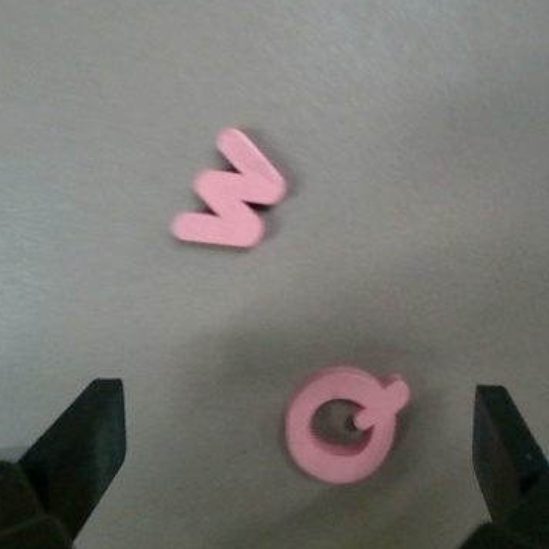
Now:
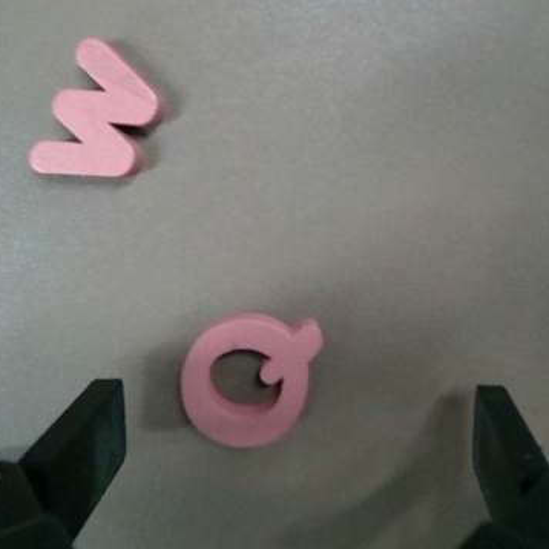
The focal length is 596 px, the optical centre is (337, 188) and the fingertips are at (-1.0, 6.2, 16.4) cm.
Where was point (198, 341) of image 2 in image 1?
[302, 390]
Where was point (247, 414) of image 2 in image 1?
[342, 455]
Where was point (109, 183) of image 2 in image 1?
[239, 251]
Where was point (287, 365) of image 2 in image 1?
[378, 415]
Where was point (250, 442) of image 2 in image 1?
[344, 479]
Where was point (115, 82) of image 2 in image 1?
[250, 166]
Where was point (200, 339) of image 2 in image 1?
[304, 388]
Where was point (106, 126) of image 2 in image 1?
[239, 203]
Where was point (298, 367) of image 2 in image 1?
[387, 417]
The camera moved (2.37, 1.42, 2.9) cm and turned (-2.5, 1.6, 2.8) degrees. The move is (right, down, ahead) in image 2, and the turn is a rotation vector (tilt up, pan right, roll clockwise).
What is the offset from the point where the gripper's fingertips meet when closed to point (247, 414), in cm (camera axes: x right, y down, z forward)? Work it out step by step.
In image 1: (342, 455)
Lens distortion: small
With the camera's turn undone = (342, 455) rotated by (2.5, -1.6, -2.8) degrees = (338, 424)
Shift in x = 338 - 247 = 91 px
Pixels from centre = 338 - 337 = 1 px
Depth = (focal length * move right - pixels from centre * move ahead) / shift = (596 * 2.37 - 1 * 2.9) / 91 = (1412.52 - 2.9) / 91 = 1409.62 / 91 = 15.5 cm
Right of the camera = (x - centre x) * depth / focal length = (247 - 337) * 15.5 / 596 = -2.3 cm
Down from the camera = (y - centre y) * depth / focal length = (414 - 188) * 15.5 / 596 = 5.9 cm
Offset = (right, down, depth) - fingertips = (-2.3, 5.9, 15.5) - (-1.0, 6.2, 16.4) = (-1.3, -0.3, -0.9) cm
Between the fingers? yes
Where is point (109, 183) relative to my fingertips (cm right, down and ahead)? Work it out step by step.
In image 1: (239, 251)
Lens distortion: small
With the camera's turn undone = (239, 251) rotated by (2.5, -1.6, -2.8) degrees = (225, 230)
Shift in x = 225 - 109 = 116 px
Pixels from centre = 225 - 337 = -112 px
Depth = (focal length * move right - pixels from centre * move ahead) / shift = (596 * 2.37 - (-112) * 2.9) / 116 = (1412.52 - (-324.8)) / 116 = 1737.32 / 116 = 15.0 cm
Right of the camera = (x - centre x) * depth / focal length = (109 - 337) * 15.0 / 596 = -5.7 cm
Down from the camera = (y - centre y) * depth / focal length = (183 - 188) * 15.0 / 596 = -0.1 cm
Offset = (right, down, depth) - fingertips = (-5.7, -0.1, 15.0) - (-1.0, 6.2, 16.4) = (-4.7, -6.3, -1.4) cm
Between the fingers? no
